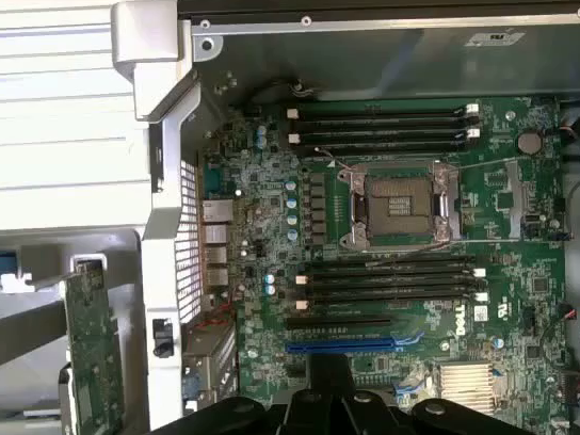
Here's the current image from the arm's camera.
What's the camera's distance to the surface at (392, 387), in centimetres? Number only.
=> 34.7
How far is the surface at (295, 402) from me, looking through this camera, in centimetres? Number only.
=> 10.3
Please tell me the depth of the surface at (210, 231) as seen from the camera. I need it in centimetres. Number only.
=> 33.1
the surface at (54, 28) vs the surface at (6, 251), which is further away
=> surface at (54, 28)
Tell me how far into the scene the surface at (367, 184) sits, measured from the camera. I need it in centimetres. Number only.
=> 35.7
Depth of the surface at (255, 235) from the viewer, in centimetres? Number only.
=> 35.8
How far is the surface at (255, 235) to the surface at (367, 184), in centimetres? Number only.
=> 10.4
